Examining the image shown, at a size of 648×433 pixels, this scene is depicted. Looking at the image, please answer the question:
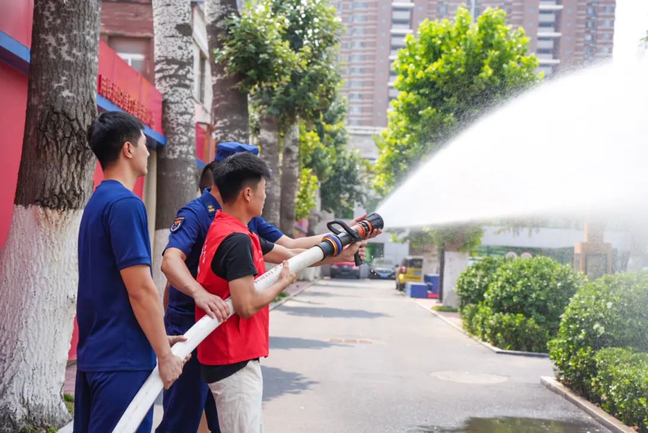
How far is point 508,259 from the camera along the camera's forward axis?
61.6 feet

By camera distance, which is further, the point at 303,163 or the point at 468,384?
the point at 303,163

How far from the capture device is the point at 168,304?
4.68m

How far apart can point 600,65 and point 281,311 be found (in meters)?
11.2

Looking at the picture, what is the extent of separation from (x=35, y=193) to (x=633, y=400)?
5.65 meters

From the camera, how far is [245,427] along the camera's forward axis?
361 cm

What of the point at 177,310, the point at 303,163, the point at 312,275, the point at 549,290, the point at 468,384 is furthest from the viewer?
the point at 312,275

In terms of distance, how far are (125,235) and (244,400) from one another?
921 mm

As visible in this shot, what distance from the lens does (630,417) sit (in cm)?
776

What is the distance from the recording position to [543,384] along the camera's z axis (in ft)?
34.9

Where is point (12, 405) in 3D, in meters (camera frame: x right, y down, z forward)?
(-2.43, 1.47, 6.38)

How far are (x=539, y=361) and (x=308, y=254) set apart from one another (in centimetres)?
1058

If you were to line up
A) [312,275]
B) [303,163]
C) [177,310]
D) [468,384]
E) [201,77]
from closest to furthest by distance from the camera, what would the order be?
[177,310], [468,384], [201,77], [303,163], [312,275]

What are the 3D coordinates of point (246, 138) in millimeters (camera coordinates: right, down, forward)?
(-1347, -1358, 14312)

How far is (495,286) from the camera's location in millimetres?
15742

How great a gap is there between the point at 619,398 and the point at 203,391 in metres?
5.00

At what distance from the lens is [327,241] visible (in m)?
4.03

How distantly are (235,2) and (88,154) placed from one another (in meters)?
8.88

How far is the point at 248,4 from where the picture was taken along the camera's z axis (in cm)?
1493

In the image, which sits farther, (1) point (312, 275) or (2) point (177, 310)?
(1) point (312, 275)

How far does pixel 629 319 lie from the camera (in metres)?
9.11

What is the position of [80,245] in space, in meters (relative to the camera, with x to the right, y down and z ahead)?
(-1.06, 0.13, 3.56)
